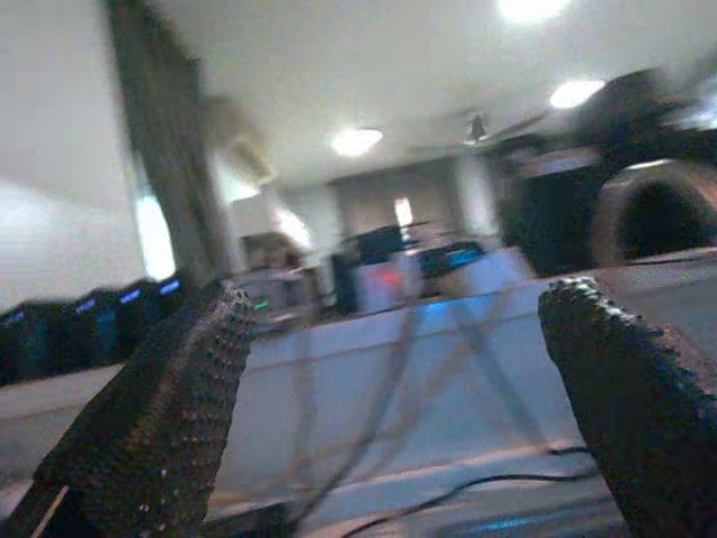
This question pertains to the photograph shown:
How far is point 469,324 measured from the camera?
56.4cm

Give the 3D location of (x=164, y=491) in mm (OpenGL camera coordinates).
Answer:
(-27, -31, -63)

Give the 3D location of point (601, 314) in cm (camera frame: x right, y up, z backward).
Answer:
(4.1, -0.8, -7.9)

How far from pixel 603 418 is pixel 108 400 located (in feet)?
0.257

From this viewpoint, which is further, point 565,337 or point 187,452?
point 565,337

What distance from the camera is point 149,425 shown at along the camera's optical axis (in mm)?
60

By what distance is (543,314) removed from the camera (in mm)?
100

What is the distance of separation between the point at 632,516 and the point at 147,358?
7.9cm

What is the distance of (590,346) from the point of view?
8.1 cm

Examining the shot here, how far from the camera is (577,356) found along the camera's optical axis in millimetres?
86

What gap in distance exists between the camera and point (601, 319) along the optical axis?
3.07 inches

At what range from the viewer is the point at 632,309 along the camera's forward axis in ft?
0.257

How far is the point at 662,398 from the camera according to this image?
6.3cm

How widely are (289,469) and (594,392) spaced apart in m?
0.548

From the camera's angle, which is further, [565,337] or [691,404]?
[565,337]

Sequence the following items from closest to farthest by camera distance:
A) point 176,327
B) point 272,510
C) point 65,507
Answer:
1. point 65,507
2. point 176,327
3. point 272,510

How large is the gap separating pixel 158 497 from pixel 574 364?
0.074m

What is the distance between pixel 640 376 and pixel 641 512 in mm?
21

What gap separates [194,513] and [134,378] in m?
0.024

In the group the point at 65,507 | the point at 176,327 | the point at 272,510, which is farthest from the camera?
the point at 272,510

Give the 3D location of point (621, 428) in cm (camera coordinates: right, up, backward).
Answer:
(4.2, -2.6, -7.3)

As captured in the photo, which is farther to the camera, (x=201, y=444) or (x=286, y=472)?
(x=286, y=472)

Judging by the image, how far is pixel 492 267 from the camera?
534 millimetres
